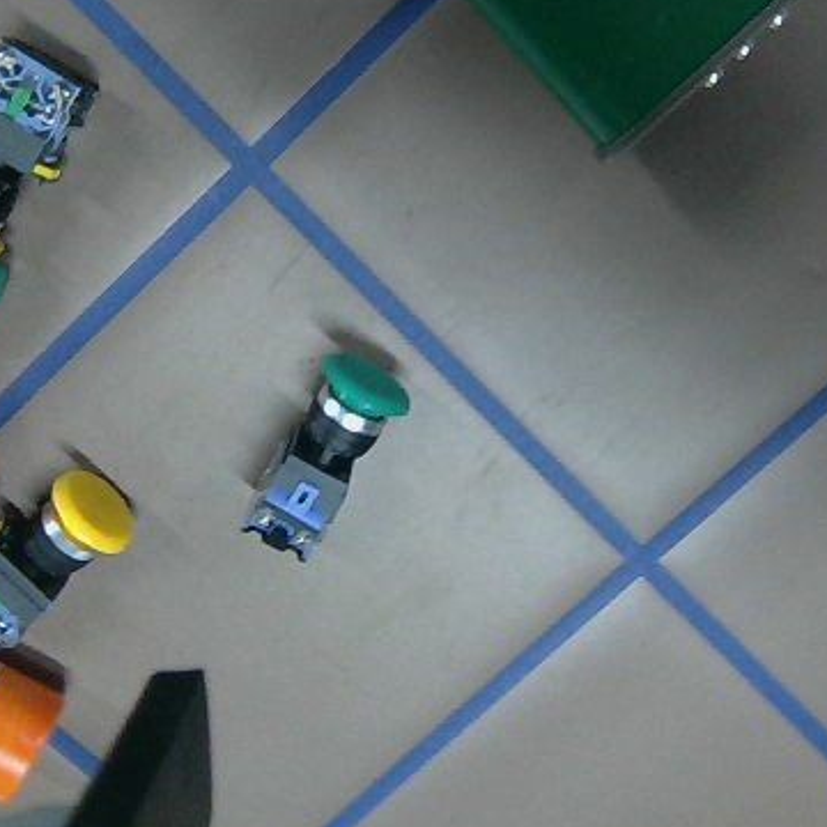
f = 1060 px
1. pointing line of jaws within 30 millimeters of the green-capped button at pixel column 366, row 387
no
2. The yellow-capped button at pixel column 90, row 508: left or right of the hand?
Confirmed: left.
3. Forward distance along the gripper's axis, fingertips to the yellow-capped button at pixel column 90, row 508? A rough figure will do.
25 centimeters.
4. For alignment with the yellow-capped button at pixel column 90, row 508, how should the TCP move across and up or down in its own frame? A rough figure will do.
Move 16 centimeters to the left and 5 centimeters down.
